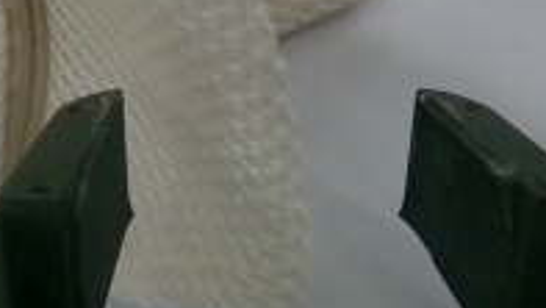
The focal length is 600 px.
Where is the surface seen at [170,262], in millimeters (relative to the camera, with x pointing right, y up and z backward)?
(-21, -22, -125)

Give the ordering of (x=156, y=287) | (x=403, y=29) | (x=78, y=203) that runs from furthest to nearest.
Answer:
(x=403, y=29) > (x=156, y=287) > (x=78, y=203)

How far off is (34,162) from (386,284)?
84mm

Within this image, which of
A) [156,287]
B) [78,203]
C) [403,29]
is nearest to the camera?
[78,203]

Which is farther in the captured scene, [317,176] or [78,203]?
[317,176]

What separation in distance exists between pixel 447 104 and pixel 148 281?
0.072 meters

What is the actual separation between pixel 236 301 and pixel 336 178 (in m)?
0.038

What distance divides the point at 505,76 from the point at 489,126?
2.75 inches

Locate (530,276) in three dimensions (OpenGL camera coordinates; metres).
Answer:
(0.032, -0.015, -0.077)

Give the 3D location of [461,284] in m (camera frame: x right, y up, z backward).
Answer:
(0.027, -0.019, -0.089)

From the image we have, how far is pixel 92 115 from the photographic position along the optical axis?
89 mm

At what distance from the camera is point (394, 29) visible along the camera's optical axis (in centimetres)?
16.1

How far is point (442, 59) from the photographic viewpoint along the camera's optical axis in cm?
15.6

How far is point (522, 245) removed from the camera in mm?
76

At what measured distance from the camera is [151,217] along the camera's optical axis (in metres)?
0.126

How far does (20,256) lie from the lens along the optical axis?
0.071m

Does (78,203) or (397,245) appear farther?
(397,245)

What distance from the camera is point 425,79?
0.154 m

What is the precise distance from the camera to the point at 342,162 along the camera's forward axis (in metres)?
0.147

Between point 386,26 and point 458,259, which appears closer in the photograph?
point 458,259

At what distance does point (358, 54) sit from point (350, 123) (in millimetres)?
21

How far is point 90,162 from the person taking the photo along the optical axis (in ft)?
0.259
